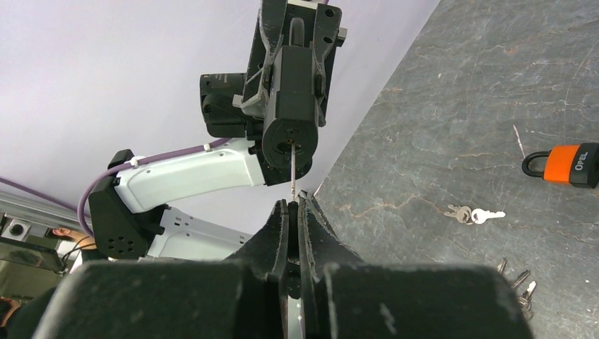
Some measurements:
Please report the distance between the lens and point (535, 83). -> Estimated at 16 inches.
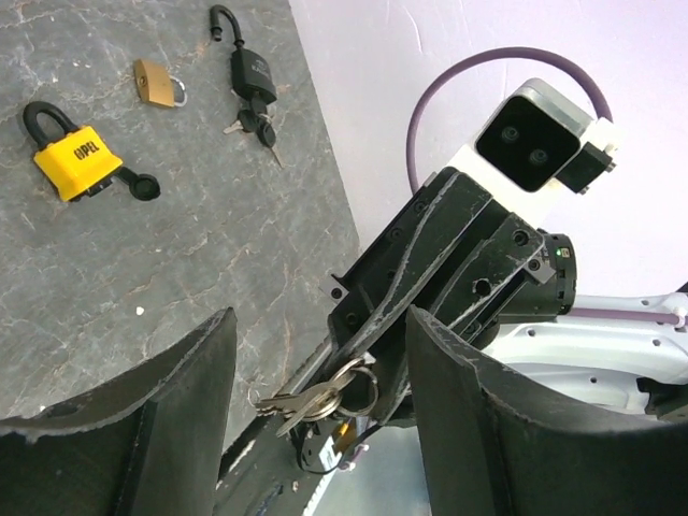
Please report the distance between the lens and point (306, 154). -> Estimated at 26 inches.
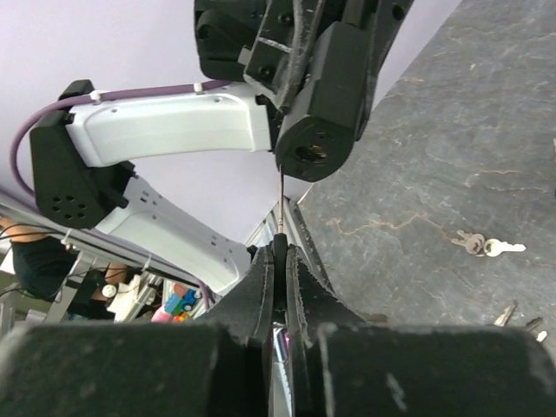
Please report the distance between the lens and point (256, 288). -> Estimated at 4 inches.
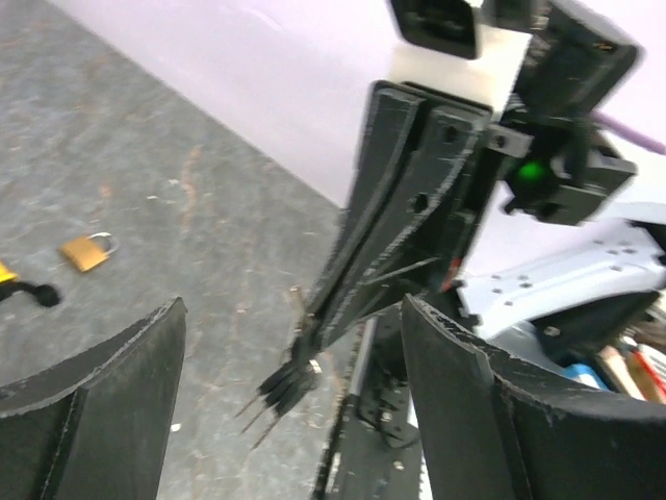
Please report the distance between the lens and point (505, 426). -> Estimated at 3 inches.
